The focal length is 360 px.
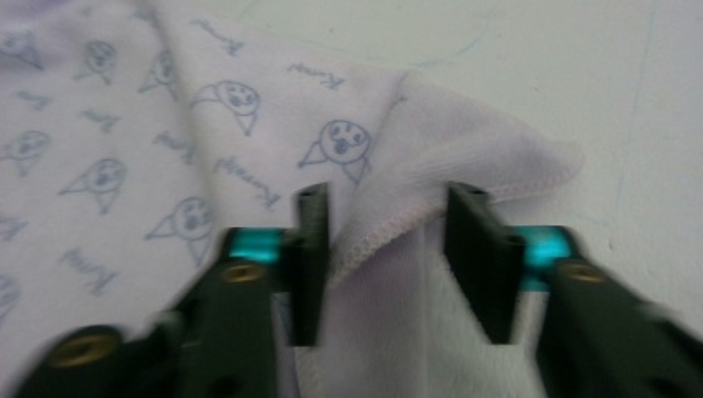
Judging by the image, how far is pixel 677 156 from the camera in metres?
0.135

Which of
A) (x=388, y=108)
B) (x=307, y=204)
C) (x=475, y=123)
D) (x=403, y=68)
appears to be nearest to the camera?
(x=307, y=204)

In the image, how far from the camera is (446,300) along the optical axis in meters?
0.107

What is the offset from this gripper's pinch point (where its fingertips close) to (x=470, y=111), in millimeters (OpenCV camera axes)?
(32, -38, 10)

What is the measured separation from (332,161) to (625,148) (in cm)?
11.4

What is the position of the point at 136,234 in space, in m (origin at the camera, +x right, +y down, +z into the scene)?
(-0.084, 0.014, 0.141)

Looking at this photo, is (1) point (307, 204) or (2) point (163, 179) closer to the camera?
(1) point (307, 204)

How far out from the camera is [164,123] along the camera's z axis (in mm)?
170

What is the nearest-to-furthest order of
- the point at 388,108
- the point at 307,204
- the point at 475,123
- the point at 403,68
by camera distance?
1. the point at 307,204
2. the point at 475,123
3. the point at 388,108
4. the point at 403,68

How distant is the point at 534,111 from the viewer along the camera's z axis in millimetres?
151

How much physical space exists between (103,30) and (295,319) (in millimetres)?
214

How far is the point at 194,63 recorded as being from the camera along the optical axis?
0.535ft

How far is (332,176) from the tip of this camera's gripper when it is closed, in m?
0.023

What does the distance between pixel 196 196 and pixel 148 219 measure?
0.068 ft

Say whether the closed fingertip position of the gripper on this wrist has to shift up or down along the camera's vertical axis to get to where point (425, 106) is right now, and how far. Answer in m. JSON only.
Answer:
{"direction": "up", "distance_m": 0.041}

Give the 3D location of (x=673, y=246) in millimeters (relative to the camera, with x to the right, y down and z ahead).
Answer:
(107, 15, 118)

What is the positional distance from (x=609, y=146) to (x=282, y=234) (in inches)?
5.29

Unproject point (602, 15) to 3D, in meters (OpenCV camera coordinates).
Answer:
(0.125, -0.091, 0.177)

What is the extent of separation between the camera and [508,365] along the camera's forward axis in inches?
4.16

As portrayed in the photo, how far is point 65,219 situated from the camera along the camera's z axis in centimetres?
14.9

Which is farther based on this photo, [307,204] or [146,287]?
[146,287]

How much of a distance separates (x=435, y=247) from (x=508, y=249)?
0.109 ft

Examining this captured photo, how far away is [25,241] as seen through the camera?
0.145m

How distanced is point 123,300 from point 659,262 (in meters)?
0.183

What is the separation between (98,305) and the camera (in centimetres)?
12.8

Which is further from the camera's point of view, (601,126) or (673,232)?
(601,126)

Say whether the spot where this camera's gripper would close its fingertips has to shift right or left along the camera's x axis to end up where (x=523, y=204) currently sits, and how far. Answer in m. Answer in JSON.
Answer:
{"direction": "right", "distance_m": 0.044}
